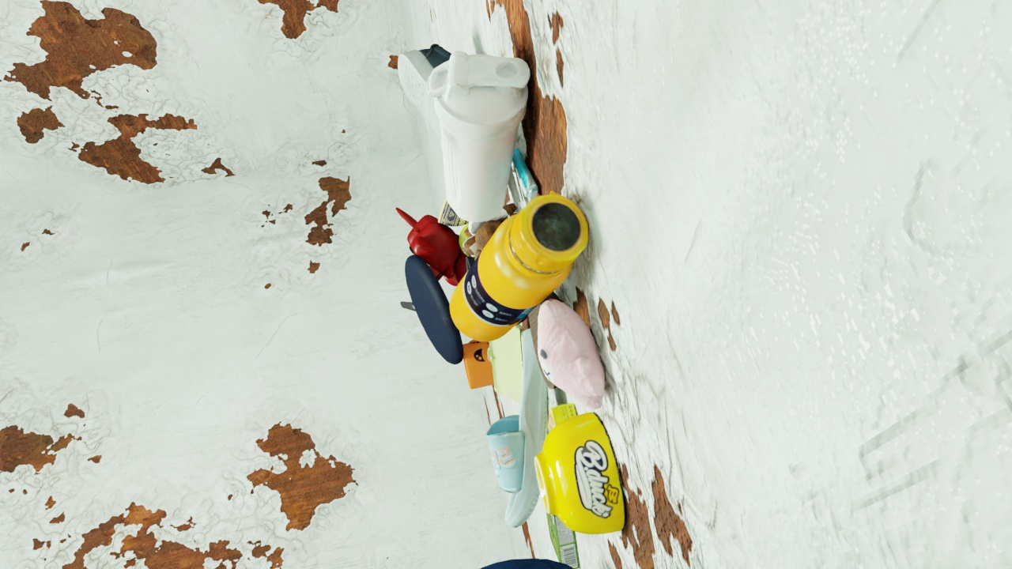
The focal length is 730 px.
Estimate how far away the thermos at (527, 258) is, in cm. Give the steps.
Opposite edges: (578, 207), (457, 329)
True span across the line of sight ≈ 16.5 cm
Apparent span = sqrt((578 - 457)^2 + (329 - 207)^2) = 172 px
Distance = focal length * true span / apparent span = 730 * 16.5 / 172 = 70.0 cm
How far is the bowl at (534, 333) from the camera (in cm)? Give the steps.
Opposite edges: (551, 293), (549, 388)
True span across the line of sight ≈ 10.1 cm
Apparent span = sqrt((551 - 549)^2 + (388 - 293)^2) = 95 px
Distance = focal length * true span / apparent span = 730 * 10.1 / 95 = 77.6 cm
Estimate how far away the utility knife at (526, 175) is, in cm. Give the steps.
Opposite edges: (514, 149), (535, 197)
True span across the line of sight ≈ 5.9 cm
Apparent span = sqrt((535 - 514)^2 + (197 - 149)^2) = 52 px
Distance = focal length * true span / apparent span = 730 * 5.9 / 52 = 82.8 cm
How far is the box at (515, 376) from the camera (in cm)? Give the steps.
Opposite edges: (515, 327), (546, 426)
True span across the line of sight ≈ 15.4 cm
Apparent span = sqrt((546 - 515)^2 + (426 - 327)^2) = 104 px
Distance = focal length * true span / apparent span = 730 * 15.4 / 104 = 108.1 cm
